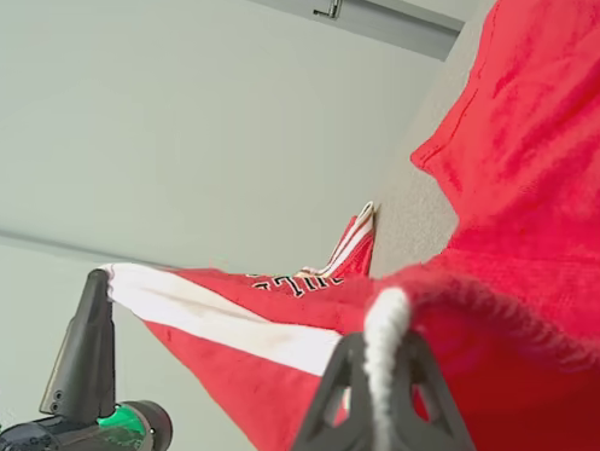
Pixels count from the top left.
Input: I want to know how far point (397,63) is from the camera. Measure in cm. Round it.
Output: 92 cm.
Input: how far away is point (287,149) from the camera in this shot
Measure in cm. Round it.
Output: 111 cm.
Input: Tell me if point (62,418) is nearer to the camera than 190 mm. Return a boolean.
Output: False
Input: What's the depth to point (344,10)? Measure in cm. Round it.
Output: 86 cm.
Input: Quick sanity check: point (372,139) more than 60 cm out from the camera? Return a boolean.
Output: True
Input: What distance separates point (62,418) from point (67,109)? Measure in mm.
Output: 814 mm.
